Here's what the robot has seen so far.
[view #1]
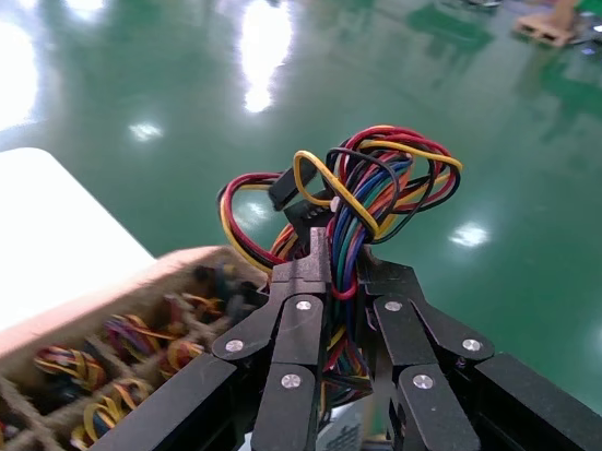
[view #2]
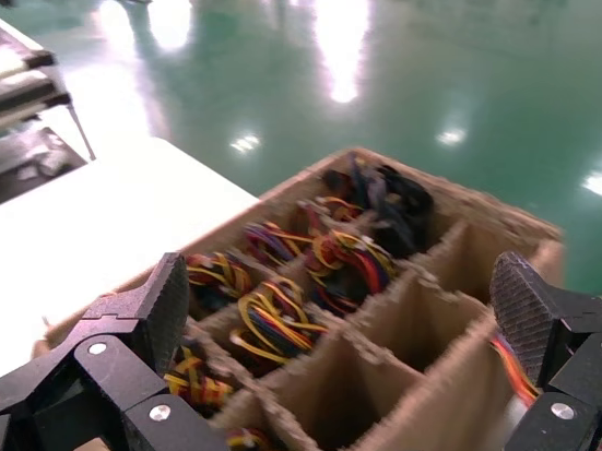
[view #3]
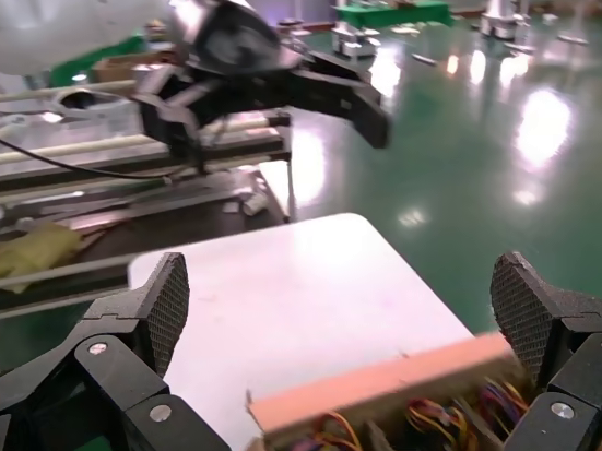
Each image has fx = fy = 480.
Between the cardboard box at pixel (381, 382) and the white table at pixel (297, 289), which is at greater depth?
white table
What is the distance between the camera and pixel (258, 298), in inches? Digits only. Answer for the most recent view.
36.2
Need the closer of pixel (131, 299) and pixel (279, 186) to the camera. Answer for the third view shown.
pixel (131, 299)
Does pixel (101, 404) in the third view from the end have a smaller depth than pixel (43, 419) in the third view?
No
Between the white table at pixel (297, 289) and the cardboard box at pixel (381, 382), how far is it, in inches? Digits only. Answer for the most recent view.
20.1
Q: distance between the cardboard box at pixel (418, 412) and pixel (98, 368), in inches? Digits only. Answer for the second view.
10.4
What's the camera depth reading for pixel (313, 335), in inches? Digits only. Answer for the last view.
32.5
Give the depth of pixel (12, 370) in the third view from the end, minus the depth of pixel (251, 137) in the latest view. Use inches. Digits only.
-35.8
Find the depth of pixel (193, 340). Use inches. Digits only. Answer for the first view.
19.4
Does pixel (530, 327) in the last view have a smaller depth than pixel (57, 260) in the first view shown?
Yes
